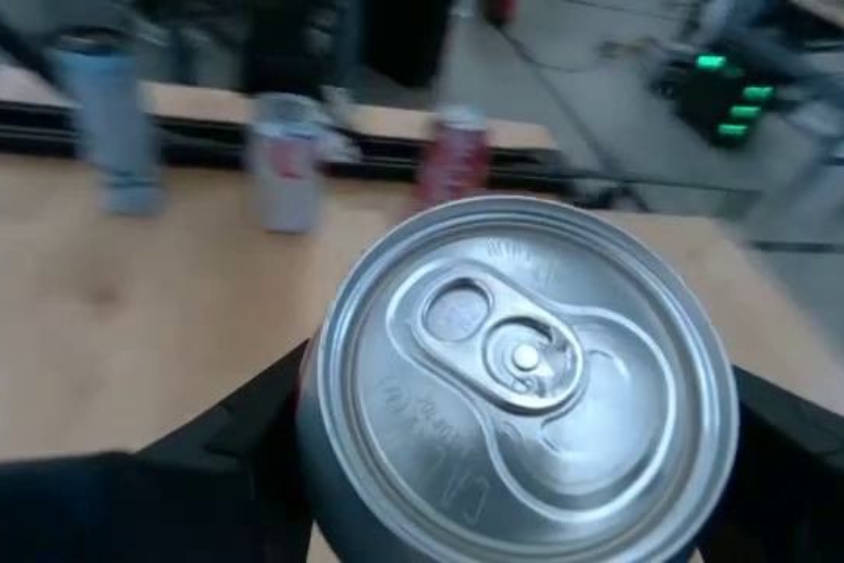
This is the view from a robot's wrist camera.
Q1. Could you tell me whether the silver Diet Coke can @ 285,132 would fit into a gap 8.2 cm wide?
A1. Yes

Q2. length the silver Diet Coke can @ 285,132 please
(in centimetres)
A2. 12.8 cm

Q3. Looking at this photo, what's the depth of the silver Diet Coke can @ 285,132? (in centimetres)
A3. 43.3 cm

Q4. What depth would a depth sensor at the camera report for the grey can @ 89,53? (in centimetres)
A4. 38.2 cm

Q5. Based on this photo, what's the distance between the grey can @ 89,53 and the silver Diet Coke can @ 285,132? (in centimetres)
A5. 15.2 cm

